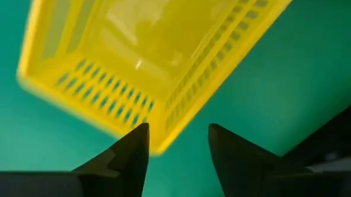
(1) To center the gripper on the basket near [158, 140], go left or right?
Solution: Hmm, left.
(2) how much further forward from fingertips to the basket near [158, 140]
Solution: Approximately 4.3 cm.
